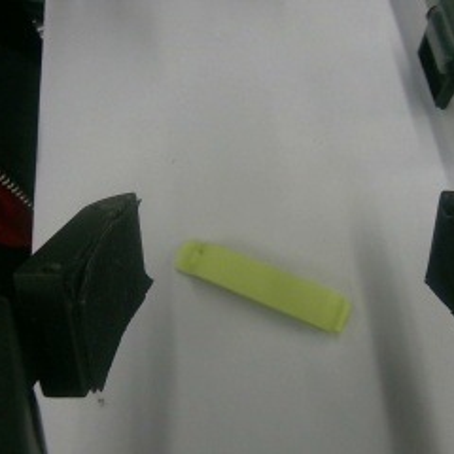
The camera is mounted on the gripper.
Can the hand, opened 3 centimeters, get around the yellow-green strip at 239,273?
yes

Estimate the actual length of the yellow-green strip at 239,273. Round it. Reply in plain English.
Roughly 7 centimeters at its longest.

